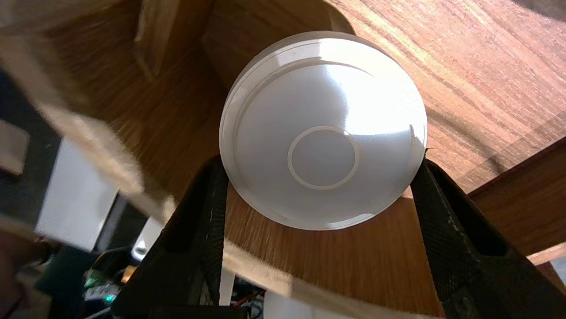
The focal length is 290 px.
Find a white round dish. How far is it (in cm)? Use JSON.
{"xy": [323, 123], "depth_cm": 9.2}
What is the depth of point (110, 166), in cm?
12.2
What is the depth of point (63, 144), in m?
0.243
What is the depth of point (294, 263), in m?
0.176
